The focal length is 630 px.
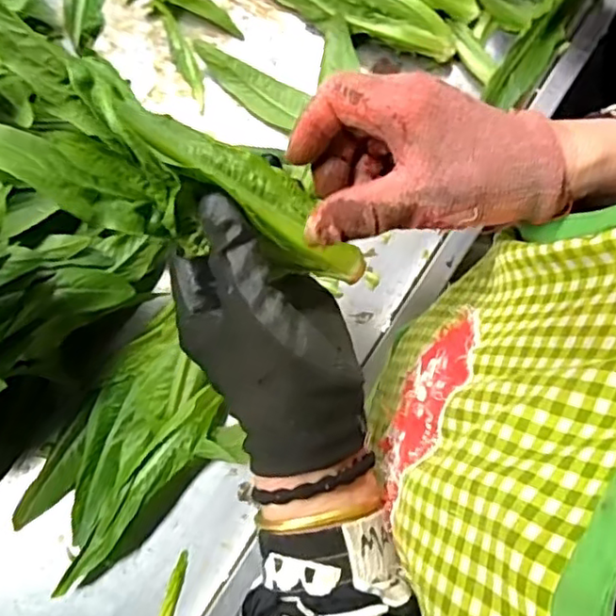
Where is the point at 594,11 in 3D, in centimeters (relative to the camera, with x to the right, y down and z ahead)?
(25.9, -26.7, 54.1)

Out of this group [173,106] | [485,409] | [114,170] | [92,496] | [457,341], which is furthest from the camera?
[173,106]

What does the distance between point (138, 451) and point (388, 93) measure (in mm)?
314

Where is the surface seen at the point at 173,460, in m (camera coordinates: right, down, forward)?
(-0.096, 0.109, 0.459)

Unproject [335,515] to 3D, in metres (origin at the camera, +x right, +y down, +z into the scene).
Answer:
(0.013, 0.094, 0.288)

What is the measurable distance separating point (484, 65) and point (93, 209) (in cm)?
37.8

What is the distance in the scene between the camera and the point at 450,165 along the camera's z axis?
0.923ft

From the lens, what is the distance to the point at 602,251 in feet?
0.774

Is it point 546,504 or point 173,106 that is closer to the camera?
point 546,504

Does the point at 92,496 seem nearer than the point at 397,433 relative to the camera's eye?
No

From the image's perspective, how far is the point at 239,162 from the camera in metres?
0.299

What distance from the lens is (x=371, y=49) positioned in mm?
529

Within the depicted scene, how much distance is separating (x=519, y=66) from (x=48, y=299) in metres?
0.407

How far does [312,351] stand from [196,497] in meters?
0.245

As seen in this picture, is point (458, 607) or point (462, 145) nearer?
point (458, 607)

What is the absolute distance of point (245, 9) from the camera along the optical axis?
53.6 cm

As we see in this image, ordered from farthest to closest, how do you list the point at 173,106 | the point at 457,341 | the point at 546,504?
1. the point at 173,106
2. the point at 457,341
3. the point at 546,504

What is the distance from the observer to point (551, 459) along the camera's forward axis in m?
0.198

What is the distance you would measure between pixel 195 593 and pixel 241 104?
1.273ft

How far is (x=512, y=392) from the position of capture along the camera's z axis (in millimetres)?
238

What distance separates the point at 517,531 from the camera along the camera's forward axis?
0.184 m

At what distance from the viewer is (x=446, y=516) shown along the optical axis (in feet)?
0.736

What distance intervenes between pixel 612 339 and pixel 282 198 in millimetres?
163
